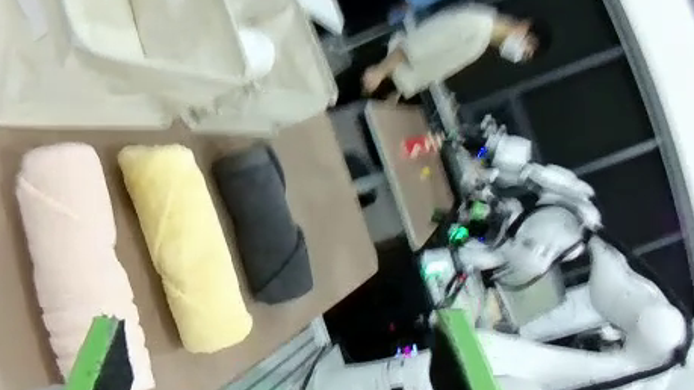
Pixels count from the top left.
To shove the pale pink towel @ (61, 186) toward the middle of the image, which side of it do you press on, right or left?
left
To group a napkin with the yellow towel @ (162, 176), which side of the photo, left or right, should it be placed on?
left
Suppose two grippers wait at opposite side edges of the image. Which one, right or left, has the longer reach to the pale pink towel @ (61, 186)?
right
